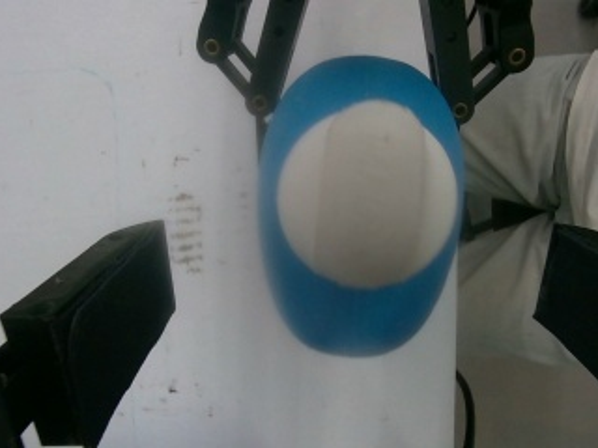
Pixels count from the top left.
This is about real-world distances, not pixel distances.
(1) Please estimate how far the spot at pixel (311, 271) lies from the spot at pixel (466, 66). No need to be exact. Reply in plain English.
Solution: Just about 4 in.
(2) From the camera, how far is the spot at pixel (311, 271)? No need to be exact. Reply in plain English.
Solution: It's 3 in away.
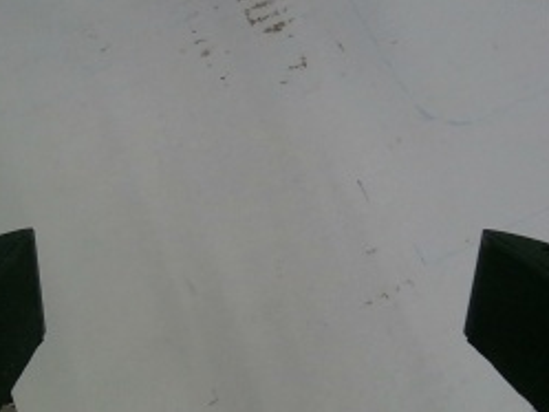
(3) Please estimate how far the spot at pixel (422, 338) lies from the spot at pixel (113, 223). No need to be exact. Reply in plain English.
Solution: Just about 8 in.
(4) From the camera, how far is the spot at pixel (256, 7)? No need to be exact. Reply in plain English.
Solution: It's 14 in away.
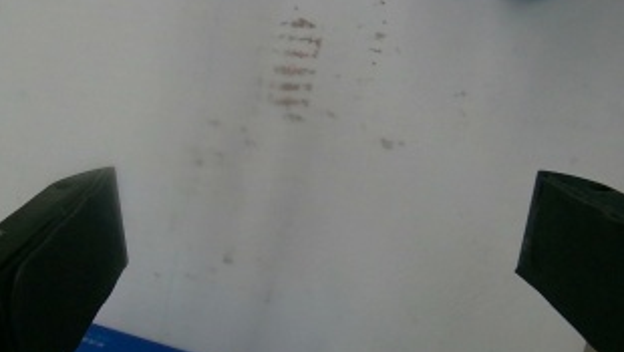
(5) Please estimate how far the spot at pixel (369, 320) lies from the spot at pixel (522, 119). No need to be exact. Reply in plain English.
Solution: Just about 7 in.
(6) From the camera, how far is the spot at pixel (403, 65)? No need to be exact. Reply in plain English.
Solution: It's 12 in away.
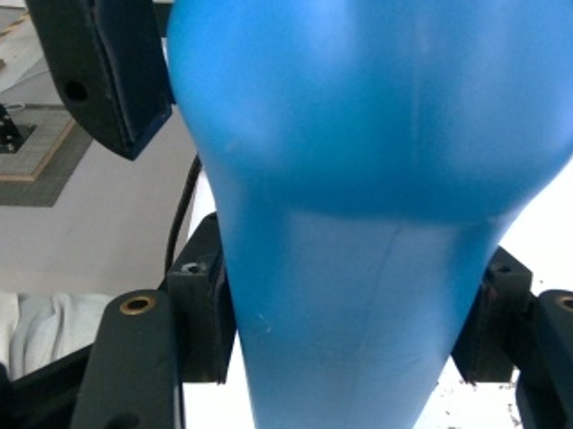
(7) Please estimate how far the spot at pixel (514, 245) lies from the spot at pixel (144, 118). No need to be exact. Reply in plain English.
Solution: Just about 14 in.
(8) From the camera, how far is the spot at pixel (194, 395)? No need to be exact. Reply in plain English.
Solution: It's 10 in away.
